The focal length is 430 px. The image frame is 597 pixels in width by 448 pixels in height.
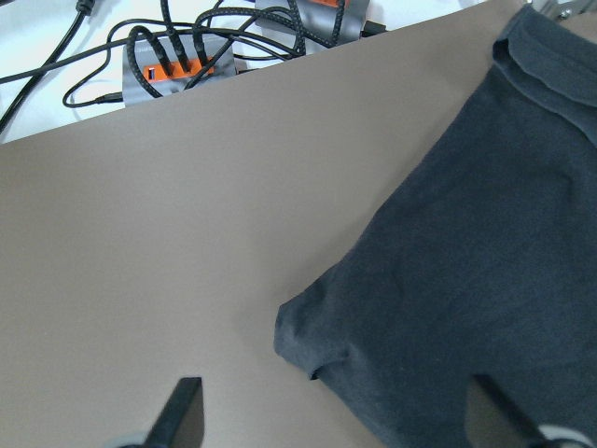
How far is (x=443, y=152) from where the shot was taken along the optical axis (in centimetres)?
29.1

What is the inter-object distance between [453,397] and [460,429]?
0.059 feet

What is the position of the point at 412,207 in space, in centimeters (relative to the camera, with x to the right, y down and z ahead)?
(7.4, -1.2, 28.1)

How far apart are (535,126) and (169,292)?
0.884 ft

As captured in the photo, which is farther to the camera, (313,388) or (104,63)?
(104,63)

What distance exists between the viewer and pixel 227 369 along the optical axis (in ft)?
0.880

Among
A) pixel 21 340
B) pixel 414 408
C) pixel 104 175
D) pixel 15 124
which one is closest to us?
pixel 414 408

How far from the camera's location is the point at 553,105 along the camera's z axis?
29.1 centimetres

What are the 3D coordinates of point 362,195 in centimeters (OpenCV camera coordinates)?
(4.4, -2.1, 29.9)

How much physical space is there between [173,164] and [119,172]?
0.039 metres

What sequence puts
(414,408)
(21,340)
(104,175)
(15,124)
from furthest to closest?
(15,124), (104,175), (21,340), (414,408)

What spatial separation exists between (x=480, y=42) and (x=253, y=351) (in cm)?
27.6

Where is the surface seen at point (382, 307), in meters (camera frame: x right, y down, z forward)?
(0.051, 0.049, 0.262)

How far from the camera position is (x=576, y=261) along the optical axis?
10.66 inches

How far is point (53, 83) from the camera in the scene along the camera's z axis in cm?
39.5

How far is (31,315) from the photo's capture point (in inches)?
11.17

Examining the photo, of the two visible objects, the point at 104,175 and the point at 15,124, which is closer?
the point at 104,175

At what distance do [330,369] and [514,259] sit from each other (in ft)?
0.439

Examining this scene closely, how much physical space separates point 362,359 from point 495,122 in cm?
18.3

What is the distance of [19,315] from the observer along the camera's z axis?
0.284 meters

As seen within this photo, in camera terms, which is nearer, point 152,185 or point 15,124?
point 152,185

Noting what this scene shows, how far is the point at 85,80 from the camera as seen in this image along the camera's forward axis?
0.395 m

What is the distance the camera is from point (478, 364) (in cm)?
26.1
